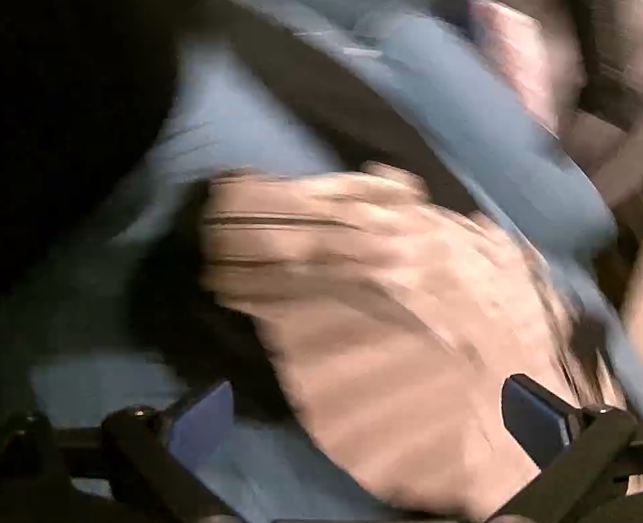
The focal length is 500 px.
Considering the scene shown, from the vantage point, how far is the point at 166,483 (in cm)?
7.1

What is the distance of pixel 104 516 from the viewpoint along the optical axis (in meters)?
0.058

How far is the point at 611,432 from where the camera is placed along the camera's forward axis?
7.8 centimetres

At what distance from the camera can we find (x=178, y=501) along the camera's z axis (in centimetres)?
6.6

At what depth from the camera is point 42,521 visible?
55 millimetres

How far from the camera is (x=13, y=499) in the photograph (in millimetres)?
58
